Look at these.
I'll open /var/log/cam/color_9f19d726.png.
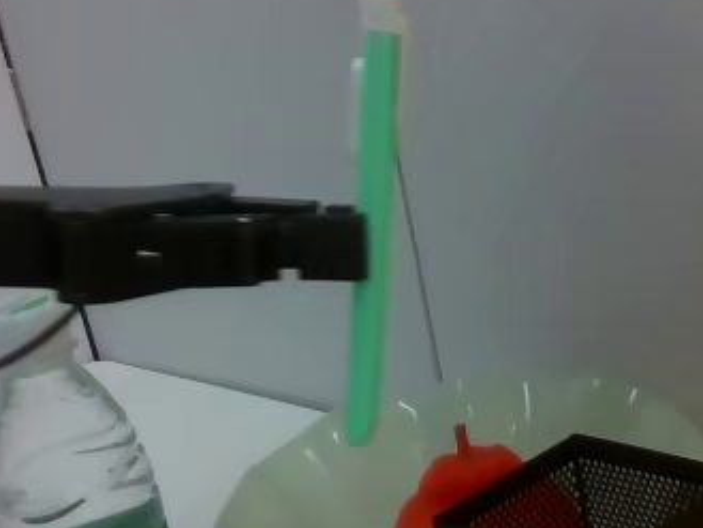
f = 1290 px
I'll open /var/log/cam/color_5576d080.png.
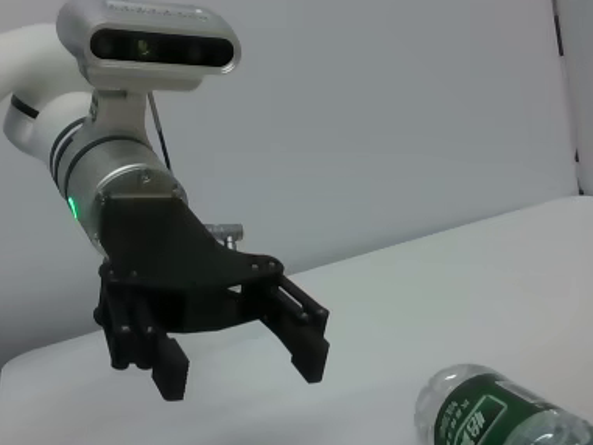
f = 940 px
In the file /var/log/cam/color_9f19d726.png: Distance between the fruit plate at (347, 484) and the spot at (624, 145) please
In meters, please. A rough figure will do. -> The vector from the fruit plate at (347, 484) to the spot at (624, 145) has a length of 0.21 m.
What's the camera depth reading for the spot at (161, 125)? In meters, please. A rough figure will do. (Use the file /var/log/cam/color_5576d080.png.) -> The spot at (161, 125) has a depth from the camera of 0.89 m.
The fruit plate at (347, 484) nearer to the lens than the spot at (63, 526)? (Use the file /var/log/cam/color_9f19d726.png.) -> No
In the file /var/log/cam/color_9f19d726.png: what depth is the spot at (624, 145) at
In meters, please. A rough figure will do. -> The distance between the lens and the spot at (624, 145) is 0.59 m.
